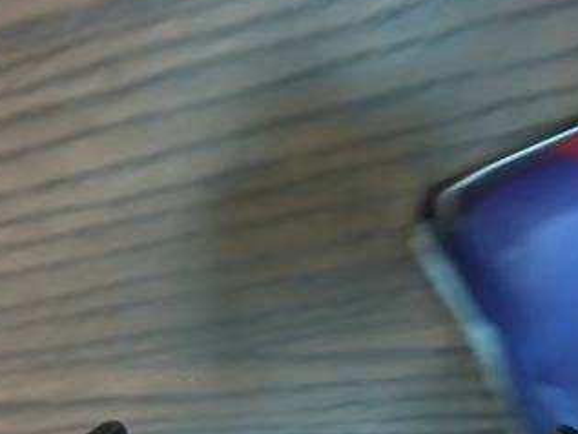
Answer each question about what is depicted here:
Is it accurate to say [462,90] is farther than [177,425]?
No

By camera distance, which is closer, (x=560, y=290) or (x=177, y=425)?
(x=560, y=290)

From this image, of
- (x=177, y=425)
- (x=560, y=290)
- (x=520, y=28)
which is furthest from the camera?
(x=177, y=425)

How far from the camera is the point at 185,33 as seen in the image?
0.157 meters

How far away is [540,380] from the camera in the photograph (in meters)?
0.109

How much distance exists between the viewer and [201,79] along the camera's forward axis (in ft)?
0.521

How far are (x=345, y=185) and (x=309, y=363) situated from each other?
0.052 m

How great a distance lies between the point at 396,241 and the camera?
16.0 centimetres

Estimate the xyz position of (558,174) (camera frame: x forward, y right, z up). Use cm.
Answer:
(10.7, 5.0, 0.8)

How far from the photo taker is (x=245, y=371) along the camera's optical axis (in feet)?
0.556

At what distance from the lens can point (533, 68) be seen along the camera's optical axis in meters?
0.150

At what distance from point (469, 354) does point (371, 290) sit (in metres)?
0.034

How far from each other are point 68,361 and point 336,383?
78 mm

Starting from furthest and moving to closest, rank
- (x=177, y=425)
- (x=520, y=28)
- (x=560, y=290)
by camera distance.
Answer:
1. (x=177, y=425)
2. (x=520, y=28)
3. (x=560, y=290)

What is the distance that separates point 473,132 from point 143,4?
0.301 ft

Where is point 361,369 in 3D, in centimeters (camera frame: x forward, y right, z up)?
(16.6, 2.1, -4.3)

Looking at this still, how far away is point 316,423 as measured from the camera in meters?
0.170

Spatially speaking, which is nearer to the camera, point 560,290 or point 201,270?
point 560,290

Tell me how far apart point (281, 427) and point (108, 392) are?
0.051 metres

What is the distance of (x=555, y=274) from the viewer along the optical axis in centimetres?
10.4

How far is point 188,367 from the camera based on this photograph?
0.171 metres

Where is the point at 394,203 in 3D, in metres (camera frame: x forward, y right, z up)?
(0.158, 0.029, 0.004)
